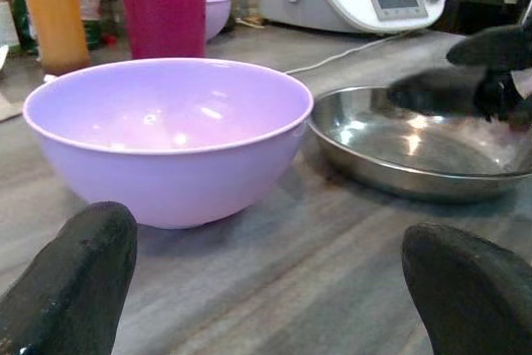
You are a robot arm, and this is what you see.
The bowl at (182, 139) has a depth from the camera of 27 centimeters.
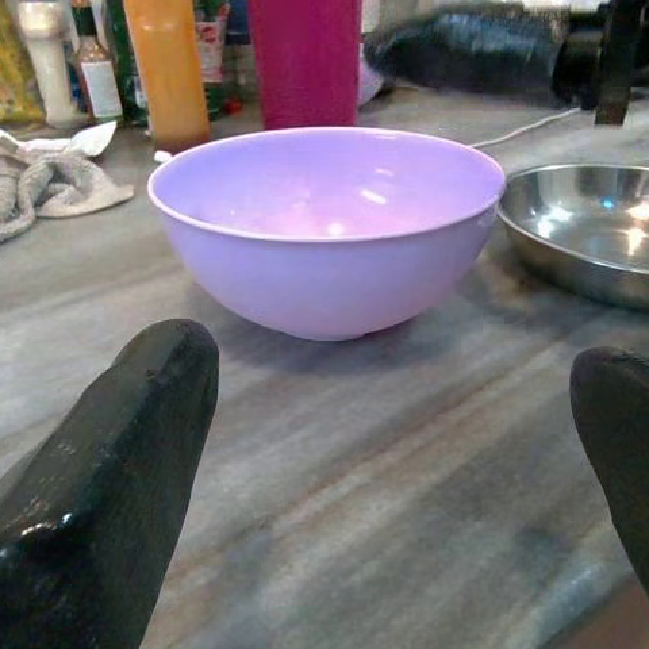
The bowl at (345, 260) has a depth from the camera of 17 centimeters.
